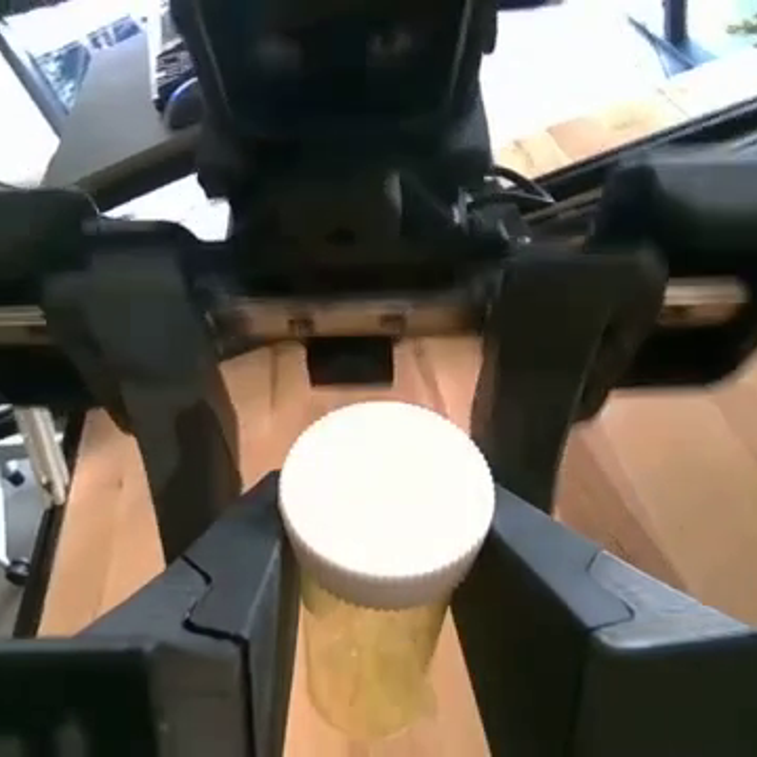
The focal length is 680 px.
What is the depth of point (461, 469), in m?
0.084
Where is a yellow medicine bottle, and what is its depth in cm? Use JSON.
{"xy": [385, 474], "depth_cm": 8.4}
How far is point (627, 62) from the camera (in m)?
0.696
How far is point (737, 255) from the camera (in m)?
0.128
